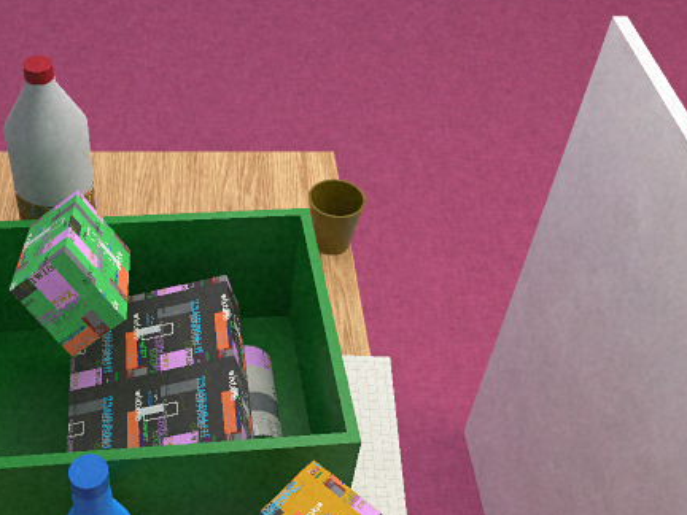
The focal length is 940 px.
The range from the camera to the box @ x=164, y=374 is 3 ft.
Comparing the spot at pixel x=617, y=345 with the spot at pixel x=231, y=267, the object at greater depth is the spot at pixel x=617, y=345.
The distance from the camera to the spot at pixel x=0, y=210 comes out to 4 ft.
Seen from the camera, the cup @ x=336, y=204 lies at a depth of 4 ft.
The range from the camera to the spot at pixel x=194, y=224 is 3 ft.
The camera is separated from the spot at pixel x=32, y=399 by 3 ft.
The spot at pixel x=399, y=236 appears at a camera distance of 8 ft.
